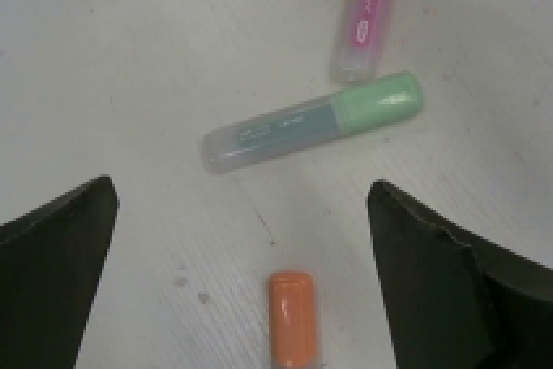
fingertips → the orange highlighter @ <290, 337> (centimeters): 13
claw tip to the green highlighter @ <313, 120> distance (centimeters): 13
